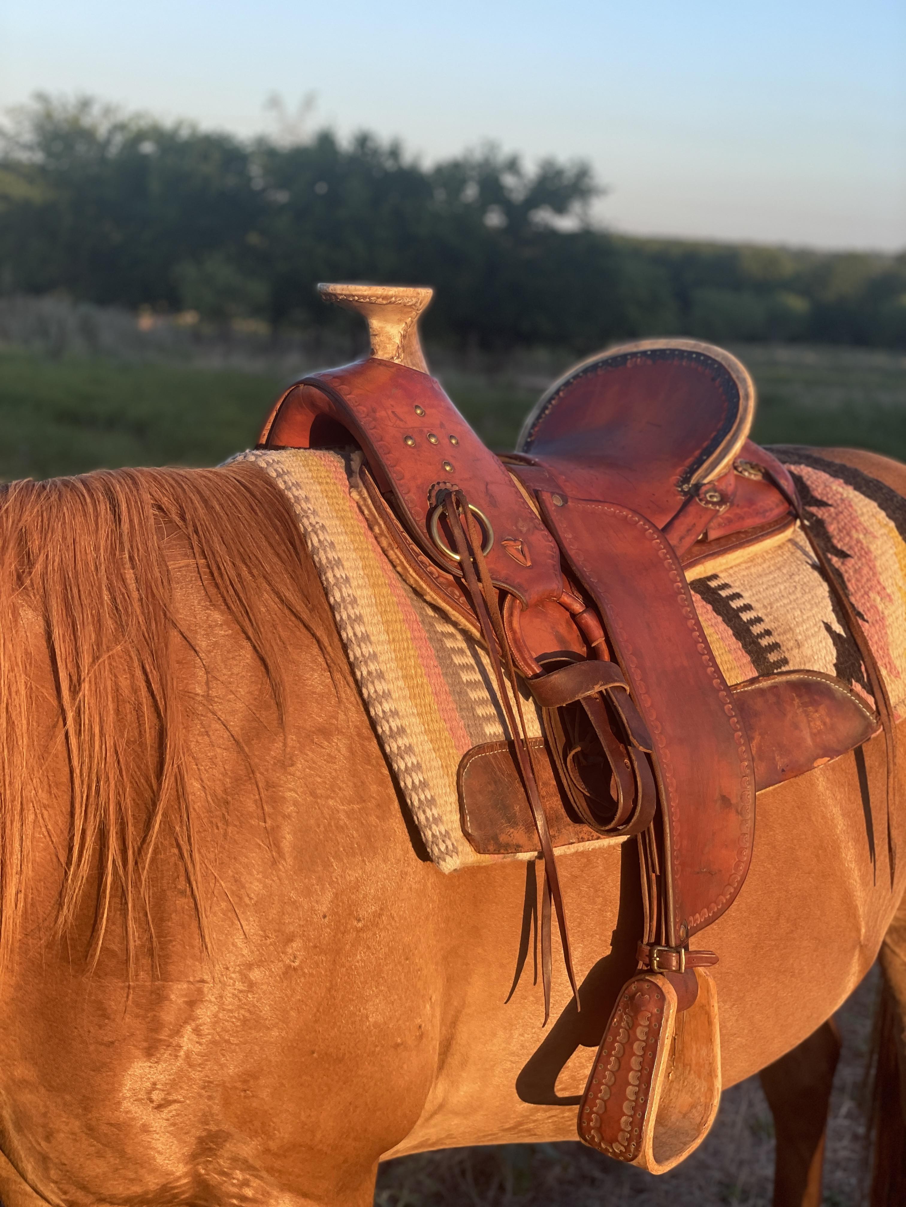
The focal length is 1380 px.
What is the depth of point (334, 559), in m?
1.278
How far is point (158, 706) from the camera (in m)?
1.212
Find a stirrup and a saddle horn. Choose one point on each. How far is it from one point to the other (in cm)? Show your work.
Stirrup: at (654, 1074), depth ≈ 129.6 cm
Saddle horn: at (387, 318), depth ≈ 142.2 cm
Offset in the image plane ≈ 78.0 cm
Depth offset = 142.2 - 129.6 = 12.6 cm
Distance = √(offset in the image plane² + depth offset²) = √(78.0² + 12.6²) = 79.0 cm
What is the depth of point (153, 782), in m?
1.209
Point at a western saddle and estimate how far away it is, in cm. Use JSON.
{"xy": [598, 653], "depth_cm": 135.9}
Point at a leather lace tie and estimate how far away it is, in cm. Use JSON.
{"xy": [521, 742], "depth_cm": 127.5}
